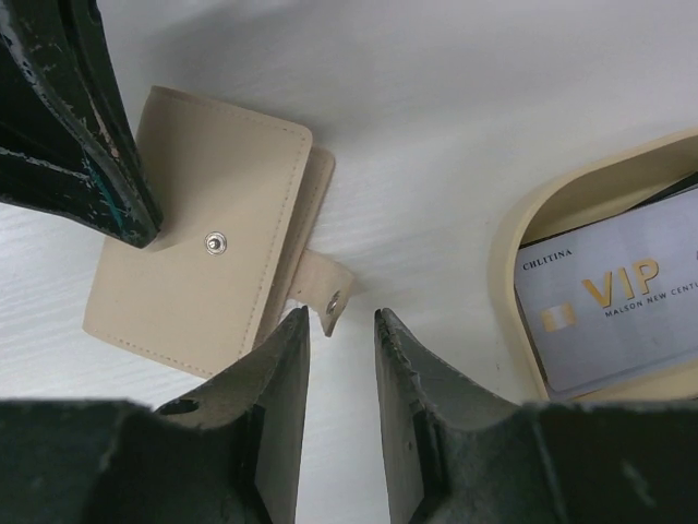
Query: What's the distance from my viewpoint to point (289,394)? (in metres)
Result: Around 0.095 m.
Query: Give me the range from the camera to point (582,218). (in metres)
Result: Roughly 0.179 m.
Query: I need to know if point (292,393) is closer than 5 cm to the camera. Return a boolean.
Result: false
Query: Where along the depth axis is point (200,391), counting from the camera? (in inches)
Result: 3.3 in or so.
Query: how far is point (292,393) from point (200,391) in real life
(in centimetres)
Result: About 2.3 cm, straight-line.
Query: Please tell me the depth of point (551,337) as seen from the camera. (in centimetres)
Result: That's 17.3 cm.
